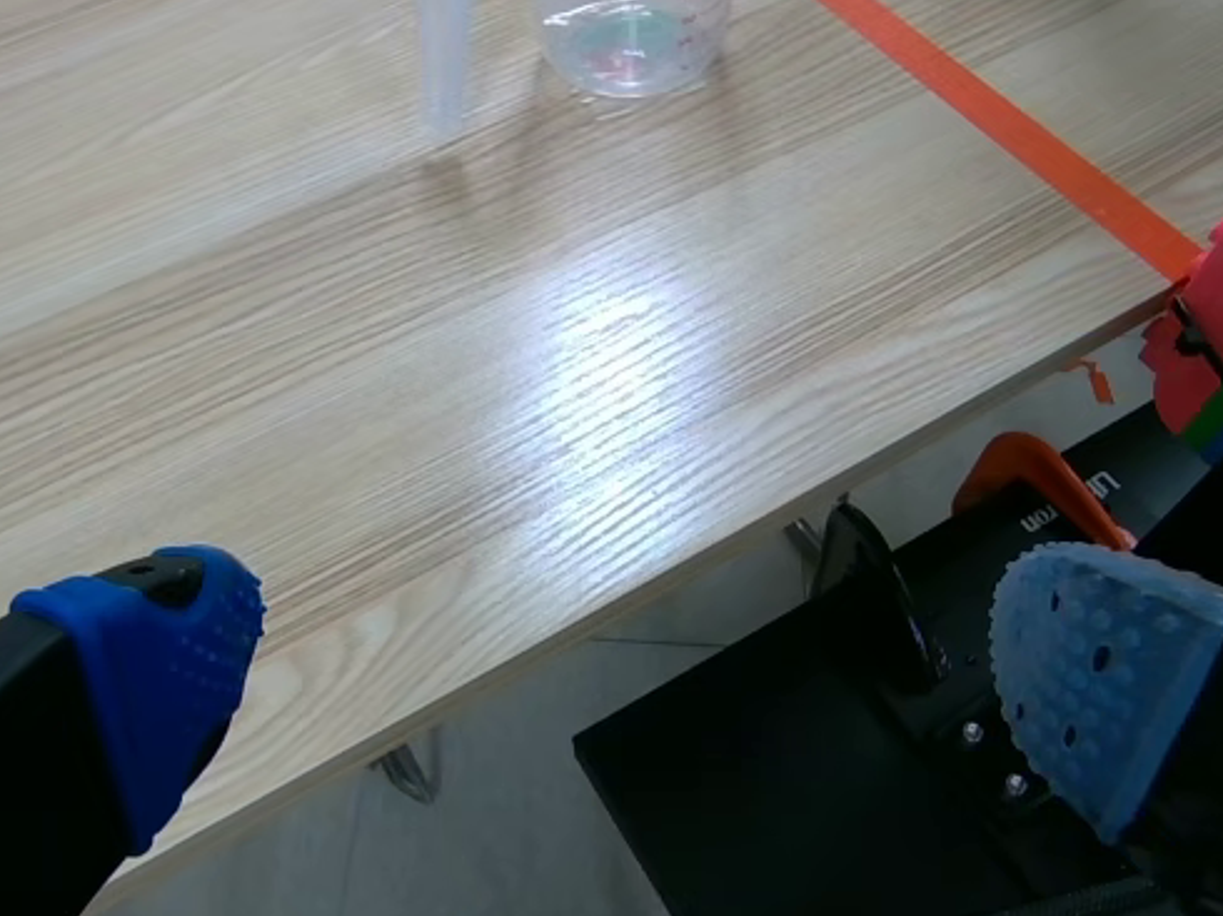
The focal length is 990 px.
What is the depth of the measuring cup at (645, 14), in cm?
37.0
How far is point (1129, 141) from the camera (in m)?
0.36
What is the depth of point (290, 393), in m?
0.33
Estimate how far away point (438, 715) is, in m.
0.28
